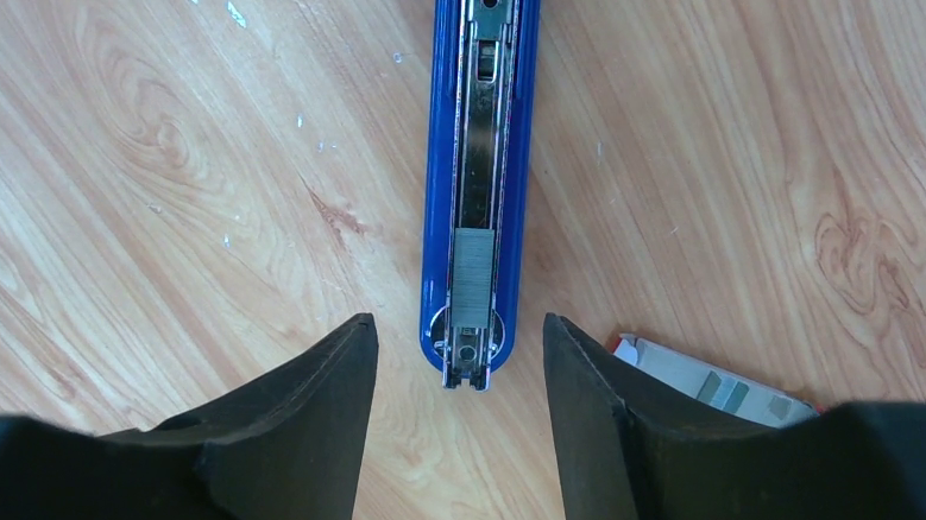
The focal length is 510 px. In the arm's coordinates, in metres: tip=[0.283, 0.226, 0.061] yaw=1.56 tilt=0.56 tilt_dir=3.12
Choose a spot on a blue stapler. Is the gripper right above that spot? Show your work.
Blue stapler: pixel (487, 12)
Where the gripper would land: (441, 300)
Offset right in the image ≈ 0.015 m
Offset up in the image ≈ 0.086 m
Image right, in the arm's axes = (cos(yaw), sin(yaw)) = (cos(1.56), sin(1.56)) = (0.011, 1.000)
Image up, in the arm's axes = (-sin(yaw), cos(yaw)) = (-1.000, 0.011)
Move = offset right · image right + offset up · image up = 0.015 · (0.011, 1.000) + 0.086 · (-1.000, 0.011) = (-0.086, 0.016) m
Goal = tip + move = (0.283, 0.226) + (-0.086, 0.016) = (0.197, 0.242) m
Distance to move = √((-0.086)² + 0.016²) = 0.087 m
Lined up (within 0.02 m)? 0.087 ≥ 0.02, so no
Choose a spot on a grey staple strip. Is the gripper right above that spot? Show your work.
Grey staple strip: pixel (473, 239)
Where the gripper would land: (441, 300)
Offset right in the image ≈ 0.011 m
Offset up in the image ≈ 0.021 m
Image right, in the arm's axes = (cos(yaw), sin(yaw)) = (cos(1.56), sin(1.56)) = (0.011, 1.000)
Image up, in the arm's axes = (-sin(yaw), cos(yaw)) = (-1.000, 0.011)
Move = offset right · image right + offset up · image up = 0.011 · (0.011, 1.000) + 0.021 · (-1.000, 0.011) = (-0.021, 0.011) m
Goal = tip + move = (0.283, 0.226) + (-0.021, 0.011) = (0.262, 0.237) m
Distance to move = √((-0.021)² + 0.011²) = 0.024 m
Lined up (within 0.02 m)? 0.024 ≥ 0.02, so no
